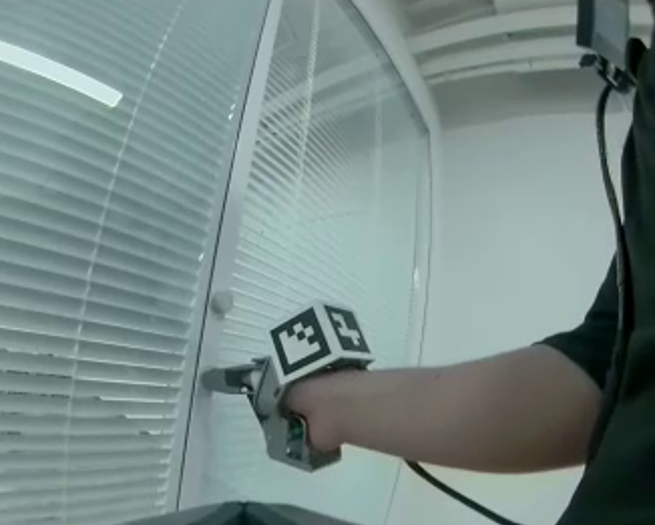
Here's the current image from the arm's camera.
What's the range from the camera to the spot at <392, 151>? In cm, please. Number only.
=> 94.5
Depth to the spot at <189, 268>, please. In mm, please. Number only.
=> 360
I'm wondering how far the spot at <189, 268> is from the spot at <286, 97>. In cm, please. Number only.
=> 38.9
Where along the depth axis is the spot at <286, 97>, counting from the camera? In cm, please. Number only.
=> 56.9
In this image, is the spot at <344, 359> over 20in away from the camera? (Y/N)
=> N.
